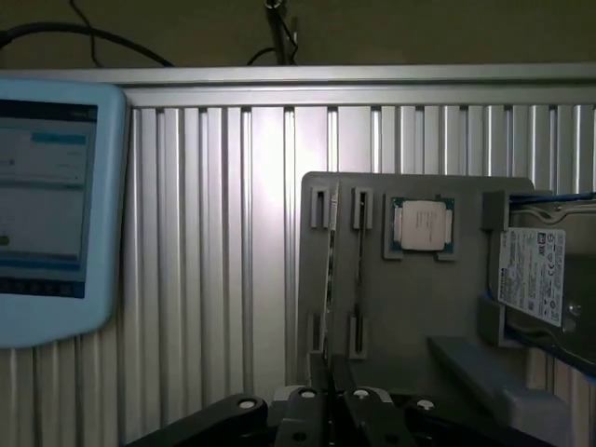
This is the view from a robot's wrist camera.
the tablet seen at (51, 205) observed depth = 30.8 cm.
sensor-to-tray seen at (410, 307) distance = 32.8 cm.
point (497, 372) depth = 23.7 cm.
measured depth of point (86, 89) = 30.5 cm.
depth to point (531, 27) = 115.2 cm.
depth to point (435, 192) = 32.6 cm.
